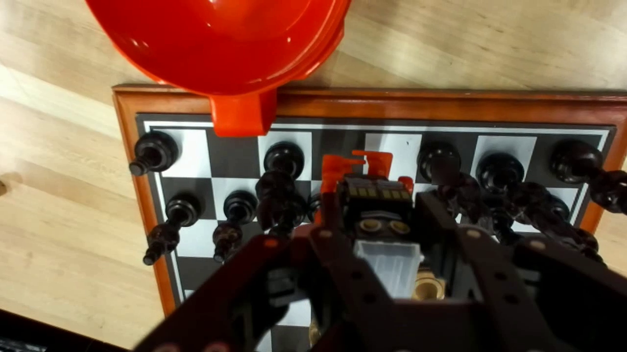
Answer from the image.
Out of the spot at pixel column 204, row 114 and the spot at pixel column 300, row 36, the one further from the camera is the spot at pixel column 204, row 114.
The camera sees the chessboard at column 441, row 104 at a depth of 25 cm.
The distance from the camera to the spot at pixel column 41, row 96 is 29 cm.
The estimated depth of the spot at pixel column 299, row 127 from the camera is 26 cm.
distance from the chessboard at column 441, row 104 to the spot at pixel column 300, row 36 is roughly 11 cm
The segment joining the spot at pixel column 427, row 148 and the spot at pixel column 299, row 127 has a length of 9 cm.
